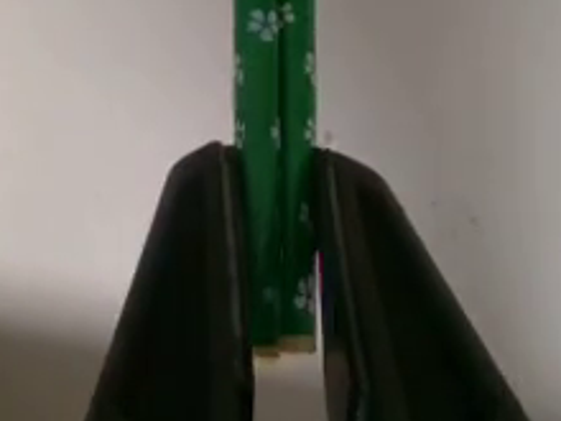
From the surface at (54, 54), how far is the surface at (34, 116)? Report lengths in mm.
21 mm

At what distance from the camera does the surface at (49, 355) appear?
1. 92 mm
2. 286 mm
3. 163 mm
2

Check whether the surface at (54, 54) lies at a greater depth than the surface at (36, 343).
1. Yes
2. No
2

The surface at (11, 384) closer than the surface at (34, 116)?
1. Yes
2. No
2

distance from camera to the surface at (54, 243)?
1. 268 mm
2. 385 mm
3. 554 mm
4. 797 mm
1

